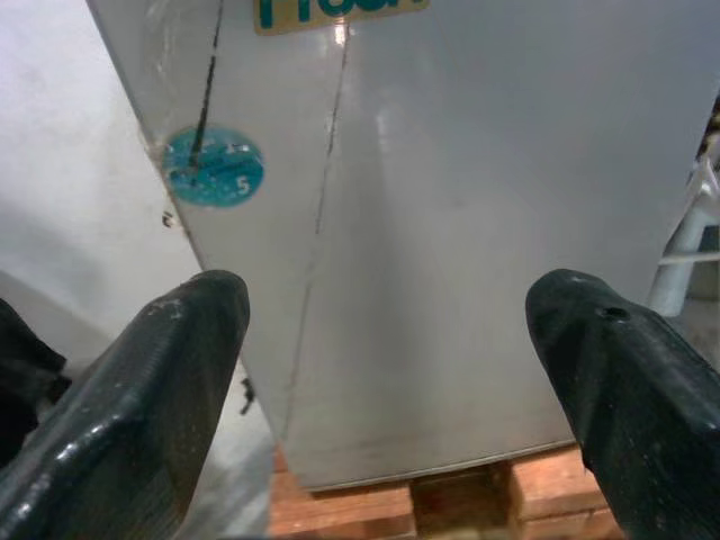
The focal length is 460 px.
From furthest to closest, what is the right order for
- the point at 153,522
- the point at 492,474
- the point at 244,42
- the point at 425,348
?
the point at 492,474 → the point at 425,348 → the point at 244,42 → the point at 153,522

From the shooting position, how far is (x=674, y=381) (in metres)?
0.061

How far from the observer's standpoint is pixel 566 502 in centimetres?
68.4

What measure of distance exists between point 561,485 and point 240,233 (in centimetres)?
60.0

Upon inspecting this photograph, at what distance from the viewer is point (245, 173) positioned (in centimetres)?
34.5

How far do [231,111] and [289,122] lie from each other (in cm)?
4.0

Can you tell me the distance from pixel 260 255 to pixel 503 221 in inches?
8.43

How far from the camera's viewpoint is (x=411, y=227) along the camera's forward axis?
1.291ft

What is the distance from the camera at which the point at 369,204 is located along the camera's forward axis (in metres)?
0.374

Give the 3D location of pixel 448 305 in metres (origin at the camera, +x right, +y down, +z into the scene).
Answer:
(0.083, 0.035, 0.453)

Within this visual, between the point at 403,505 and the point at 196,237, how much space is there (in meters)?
0.504

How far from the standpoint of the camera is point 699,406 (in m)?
0.057

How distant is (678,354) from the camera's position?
2.56 inches

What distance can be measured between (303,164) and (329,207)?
42 mm

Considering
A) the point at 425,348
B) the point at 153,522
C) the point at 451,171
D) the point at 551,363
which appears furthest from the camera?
the point at 425,348

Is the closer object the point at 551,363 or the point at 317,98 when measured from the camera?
the point at 551,363

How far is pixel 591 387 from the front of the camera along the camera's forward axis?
79 mm

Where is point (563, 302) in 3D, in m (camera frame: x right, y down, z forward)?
(0.039, 0.006, 0.090)

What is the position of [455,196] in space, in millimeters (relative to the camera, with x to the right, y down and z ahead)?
(76, -61, 382)

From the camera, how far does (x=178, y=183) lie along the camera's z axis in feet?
1.130

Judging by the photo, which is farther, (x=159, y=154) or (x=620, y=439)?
(x=159, y=154)

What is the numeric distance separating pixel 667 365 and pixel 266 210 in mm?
331

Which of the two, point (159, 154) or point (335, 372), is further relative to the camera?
point (335, 372)
